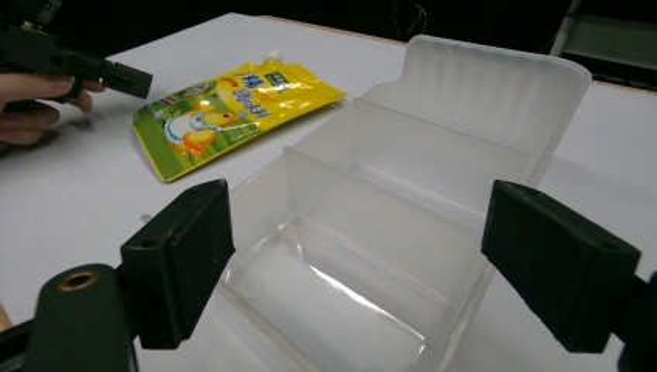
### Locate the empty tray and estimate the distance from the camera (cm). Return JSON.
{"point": [496, 86], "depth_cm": 24.2}

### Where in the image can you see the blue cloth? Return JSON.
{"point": null}

